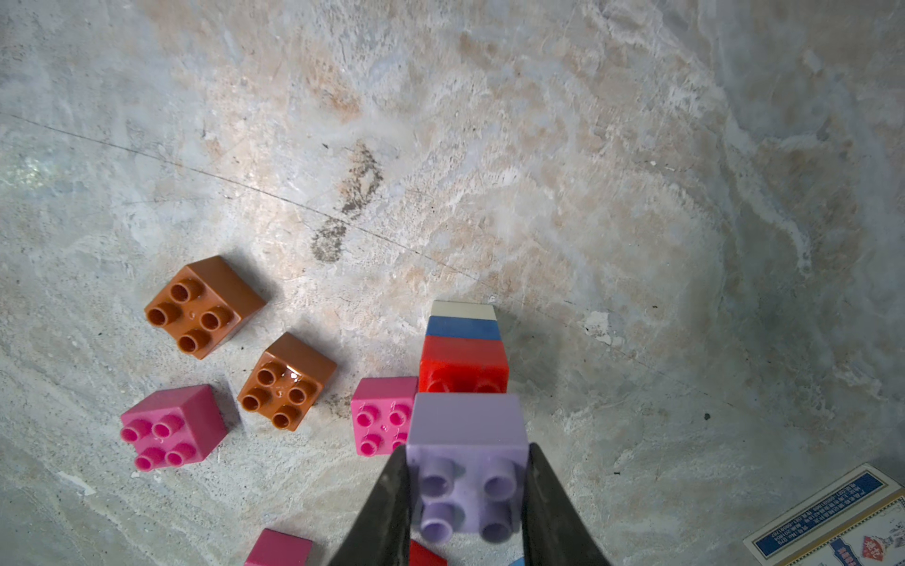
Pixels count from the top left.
With +z pointing forward from the camera, does the lilac square lego brick at (466,451) have the lesser z coordinate compared with the blue brick at (450,327)?

yes

A gripper starting at the camera moves straight at a fixed speed. Which of the lilac square lego brick at (466,451) or the blue brick at (450,327) takes more time to reach?

the blue brick

If the items were numbered upward starting from the bottom of the picture, which of the blue brick at (450,327) or the lilac square lego brick at (466,451) gets the larger number?

the blue brick

